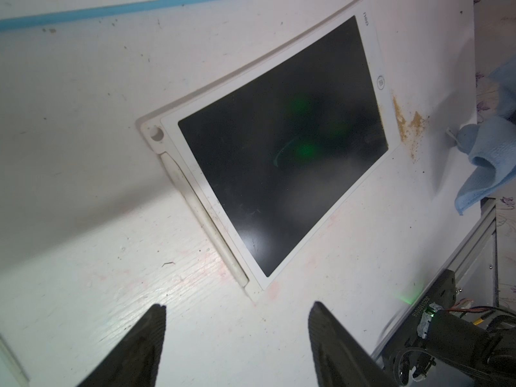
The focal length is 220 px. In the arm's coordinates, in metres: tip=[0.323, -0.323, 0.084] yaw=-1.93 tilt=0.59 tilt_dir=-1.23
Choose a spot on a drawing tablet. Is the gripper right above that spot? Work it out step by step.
Drawing tablet: at (281, 144)
Spot straight below the gripper: (192, 252)
Offset right in the image ≈ 0.080 m
Offset up in the image ≈ 0.078 m
Image right, in the arm's axes = (cos(yaw), sin(yaw)) = (cos(-1.93), sin(-1.93)) = (-0.352, -0.936)
Image up, in the arm's axes = (-sin(yaw), cos(yaw)) = (0.936, -0.352)
Move = offset right · image right + offset up · image up = 0.080 · (-0.352, -0.936) + 0.078 · (0.936, -0.352) = (0.045, -0.102) m
Target = tip + move = (0.323, -0.323) + (0.045, -0.102) = (0.368, -0.425) m
Distance to move = √(0.045² + (-0.102)²) = 0.111 m
Lined up (within 0.02 m)? 0.111 ≥ 0.02, so no
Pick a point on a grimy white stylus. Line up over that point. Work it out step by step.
Grimy white stylus: at (200, 214)
Spot straight below the gripper: (192, 252)
Offset right in the image ≈ 0.006 m
Offset up in the image ≈ 0.027 m
Image right, in the arm's axes = (cos(yaw), sin(yaw)) = (cos(-1.93), sin(-1.93)) = (-0.352, -0.936)
Image up, in the arm's axes = (-sin(yaw), cos(yaw)) = (0.936, -0.352)
Move = offset right · image right + offset up · image up = 0.006 · (-0.352, -0.936) + 0.027 · (0.936, -0.352) = (0.023, -0.015) m
Target = tip + move = (0.323, -0.323) + (0.023, -0.015) = (0.346, -0.338) m
Distance to move = √(0.023² + (-0.015)²) = 0.027 m
Lined up already (within 0.02 m)? 0.027 ≥ 0.02, so no
